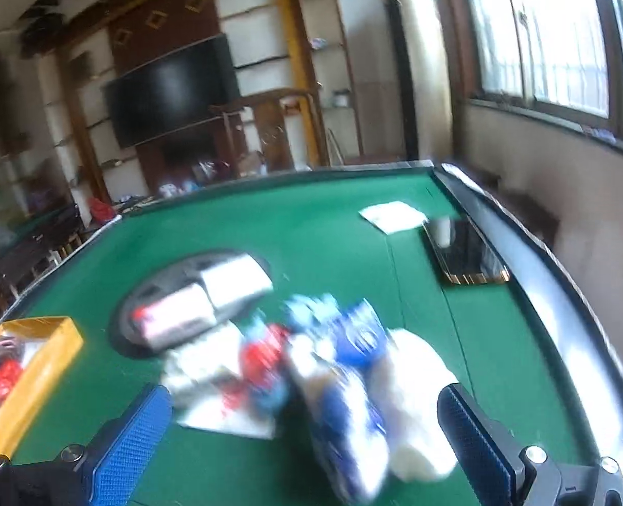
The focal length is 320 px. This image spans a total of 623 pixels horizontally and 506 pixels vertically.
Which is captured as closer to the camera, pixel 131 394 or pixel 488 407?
pixel 488 407

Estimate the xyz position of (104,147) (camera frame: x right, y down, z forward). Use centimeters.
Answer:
(-194.2, -108.2, 244.0)

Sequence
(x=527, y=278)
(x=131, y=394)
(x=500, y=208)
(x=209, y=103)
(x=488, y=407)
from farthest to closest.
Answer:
(x=209, y=103)
(x=500, y=208)
(x=527, y=278)
(x=131, y=394)
(x=488, y=407)

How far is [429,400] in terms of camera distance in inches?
5.47

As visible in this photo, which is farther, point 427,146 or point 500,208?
point 427,146

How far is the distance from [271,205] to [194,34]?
228.4 cm

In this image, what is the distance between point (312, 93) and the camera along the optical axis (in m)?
1.152

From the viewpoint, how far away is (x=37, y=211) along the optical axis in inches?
95.75

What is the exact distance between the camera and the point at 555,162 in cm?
97.3

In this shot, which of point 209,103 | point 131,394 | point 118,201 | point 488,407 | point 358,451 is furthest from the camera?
point 118,201

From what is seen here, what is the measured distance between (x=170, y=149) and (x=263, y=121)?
5.445ft

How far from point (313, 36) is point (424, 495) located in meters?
2.451

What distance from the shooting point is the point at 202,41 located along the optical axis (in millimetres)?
1902

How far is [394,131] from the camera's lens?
216.5 cm

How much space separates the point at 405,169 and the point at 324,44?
5.974ft

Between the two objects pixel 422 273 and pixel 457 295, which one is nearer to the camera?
pixel 457 295

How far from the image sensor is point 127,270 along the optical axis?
0.466 m

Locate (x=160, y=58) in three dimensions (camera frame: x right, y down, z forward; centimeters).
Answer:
(-115.4, -159.7, 195.8)

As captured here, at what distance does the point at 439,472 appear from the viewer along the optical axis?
116 millimetres

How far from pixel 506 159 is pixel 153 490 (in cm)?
182.8

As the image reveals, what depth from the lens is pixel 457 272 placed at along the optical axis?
0.998ft

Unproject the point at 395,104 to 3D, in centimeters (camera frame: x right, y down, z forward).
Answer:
(60.3, -108.7, 206.1)

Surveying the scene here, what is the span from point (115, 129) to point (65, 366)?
9.065ft
